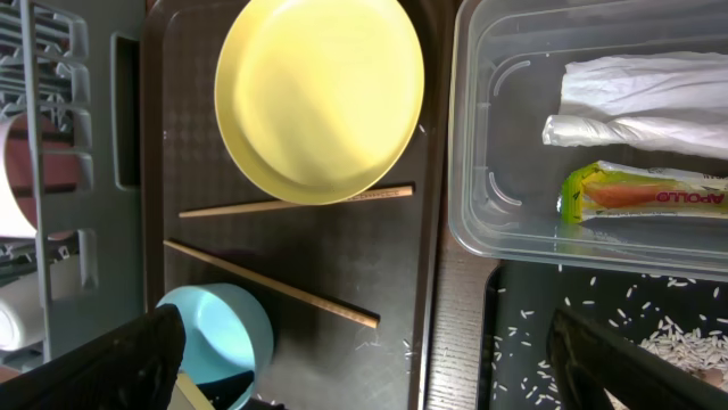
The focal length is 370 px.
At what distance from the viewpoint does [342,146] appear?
307 millimetres

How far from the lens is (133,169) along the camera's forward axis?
376 millimetres

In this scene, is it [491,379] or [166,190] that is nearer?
[491,379]

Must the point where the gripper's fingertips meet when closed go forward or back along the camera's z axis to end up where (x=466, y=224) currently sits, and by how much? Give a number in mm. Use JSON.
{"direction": "forward", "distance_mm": 180}

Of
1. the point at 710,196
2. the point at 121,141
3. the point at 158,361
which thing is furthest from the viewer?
the point at 121,141

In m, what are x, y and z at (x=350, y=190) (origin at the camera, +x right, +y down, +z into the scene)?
(-0.008, -0.010, 0.297)

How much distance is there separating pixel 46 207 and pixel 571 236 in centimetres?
41.3

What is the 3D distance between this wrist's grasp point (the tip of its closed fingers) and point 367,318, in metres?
0.230

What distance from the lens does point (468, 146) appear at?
272 mm

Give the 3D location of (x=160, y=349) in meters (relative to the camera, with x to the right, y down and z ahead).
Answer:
(-0.048, 0.035, 0.089)

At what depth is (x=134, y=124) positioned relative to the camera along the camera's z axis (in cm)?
37.4

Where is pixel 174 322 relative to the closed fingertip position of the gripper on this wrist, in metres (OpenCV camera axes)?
(-0.048, -0.004, 0.000)

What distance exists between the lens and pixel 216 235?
366 mm

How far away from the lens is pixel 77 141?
0.329 m

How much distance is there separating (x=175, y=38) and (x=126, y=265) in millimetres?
235

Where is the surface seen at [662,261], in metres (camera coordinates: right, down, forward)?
(0.189, 0.036, 0.229)

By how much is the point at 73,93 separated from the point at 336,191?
0.250m

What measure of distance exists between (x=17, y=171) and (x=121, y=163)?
0.081 m

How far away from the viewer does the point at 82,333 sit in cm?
34.4

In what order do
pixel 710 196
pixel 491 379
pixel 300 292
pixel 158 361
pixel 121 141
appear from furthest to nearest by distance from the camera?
pixel 121 141
pixel 300 292
pixel 491 379
pixel 710 196
pixel 158 361

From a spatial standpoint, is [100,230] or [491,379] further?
[100,230]

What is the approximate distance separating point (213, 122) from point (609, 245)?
1.118 feet

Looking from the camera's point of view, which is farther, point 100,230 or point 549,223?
point 100,230

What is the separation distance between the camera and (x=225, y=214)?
0.359 meters

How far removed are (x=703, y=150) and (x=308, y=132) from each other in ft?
0.880

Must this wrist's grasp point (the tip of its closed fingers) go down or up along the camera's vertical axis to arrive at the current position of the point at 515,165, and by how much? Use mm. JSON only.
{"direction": "up", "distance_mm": 62}

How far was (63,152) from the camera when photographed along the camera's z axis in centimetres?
31.3
